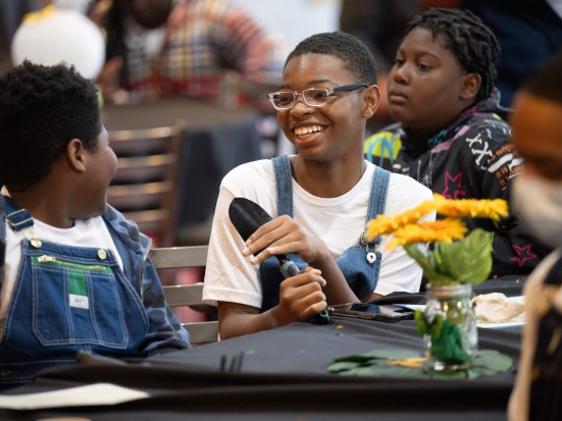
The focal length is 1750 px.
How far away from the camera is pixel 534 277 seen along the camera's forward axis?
2035mm

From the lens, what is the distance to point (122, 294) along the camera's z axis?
3197 millimetres

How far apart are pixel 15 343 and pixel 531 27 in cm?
344

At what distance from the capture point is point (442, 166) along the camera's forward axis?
439 cm

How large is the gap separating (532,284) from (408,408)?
0.29 metres

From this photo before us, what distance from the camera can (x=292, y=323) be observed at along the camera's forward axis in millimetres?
3052

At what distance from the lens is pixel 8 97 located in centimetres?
316

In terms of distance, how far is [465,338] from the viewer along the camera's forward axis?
245cm

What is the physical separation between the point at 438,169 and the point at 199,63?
5.21m

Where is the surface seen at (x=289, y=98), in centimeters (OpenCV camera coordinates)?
(2, -23, 366)

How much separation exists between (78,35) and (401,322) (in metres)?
4.23

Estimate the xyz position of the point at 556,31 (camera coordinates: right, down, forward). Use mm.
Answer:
(951, -620, 6057)

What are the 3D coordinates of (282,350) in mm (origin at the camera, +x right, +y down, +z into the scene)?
(2, 216, 2709)

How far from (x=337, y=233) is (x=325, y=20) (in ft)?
31.5

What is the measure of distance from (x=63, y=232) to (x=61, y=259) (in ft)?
0.33

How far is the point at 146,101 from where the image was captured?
866 cm

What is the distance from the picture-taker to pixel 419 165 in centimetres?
448

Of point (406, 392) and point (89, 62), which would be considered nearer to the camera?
point (406, 392)

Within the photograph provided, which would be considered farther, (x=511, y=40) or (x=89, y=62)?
(x=89, y=62)

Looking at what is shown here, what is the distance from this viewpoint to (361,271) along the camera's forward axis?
3.50 metres

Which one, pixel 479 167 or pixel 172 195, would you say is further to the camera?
pixel 172 195

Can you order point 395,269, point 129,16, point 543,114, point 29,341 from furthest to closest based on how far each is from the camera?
point 129,16 > point 395,269 > point 29,341 > point 543,114

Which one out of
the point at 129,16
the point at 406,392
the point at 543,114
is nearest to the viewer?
the point at 543,114
